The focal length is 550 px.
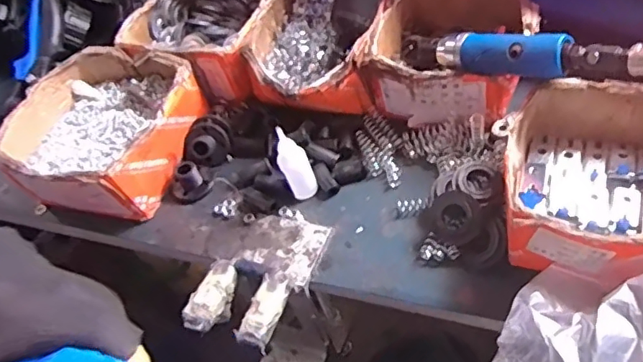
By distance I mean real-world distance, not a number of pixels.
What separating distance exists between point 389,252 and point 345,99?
0.166 metres

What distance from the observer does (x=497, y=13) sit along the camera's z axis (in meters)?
0.590

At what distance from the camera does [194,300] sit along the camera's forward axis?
46.0 centimetres

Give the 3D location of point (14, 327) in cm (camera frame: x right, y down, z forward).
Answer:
(-11.1, 5.4, 22.7)

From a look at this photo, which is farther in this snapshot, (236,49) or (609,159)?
(236,49)

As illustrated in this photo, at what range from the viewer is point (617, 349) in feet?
1.083

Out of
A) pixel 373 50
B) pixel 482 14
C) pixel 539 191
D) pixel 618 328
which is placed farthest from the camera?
pixel 482 14

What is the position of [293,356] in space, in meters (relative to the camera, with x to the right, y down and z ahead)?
(-0.026, 0.178, 0.574)

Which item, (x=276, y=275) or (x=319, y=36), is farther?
(x=319, y=36)

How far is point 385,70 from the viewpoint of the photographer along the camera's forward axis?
0.516 m

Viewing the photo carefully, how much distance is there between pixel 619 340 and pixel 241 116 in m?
0.438

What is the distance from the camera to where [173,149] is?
575 millimetres

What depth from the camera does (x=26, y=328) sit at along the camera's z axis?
22.8 cm

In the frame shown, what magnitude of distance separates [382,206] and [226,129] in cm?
18.1

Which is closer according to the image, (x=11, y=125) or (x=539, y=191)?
(x=539, y=191)

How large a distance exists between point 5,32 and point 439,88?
54.4 cm

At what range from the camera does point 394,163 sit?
531 mm

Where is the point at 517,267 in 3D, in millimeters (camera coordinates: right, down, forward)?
(163, 72, 436)

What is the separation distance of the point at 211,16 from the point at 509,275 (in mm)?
465

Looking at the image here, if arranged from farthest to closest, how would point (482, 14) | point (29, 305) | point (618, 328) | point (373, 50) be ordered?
point (482, 14), point (373, 50), point (618, 328), point (29, 305)

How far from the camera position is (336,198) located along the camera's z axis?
0.531 m

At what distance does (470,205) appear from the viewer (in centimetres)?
44.4

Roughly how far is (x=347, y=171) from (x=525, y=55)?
0.653 ft
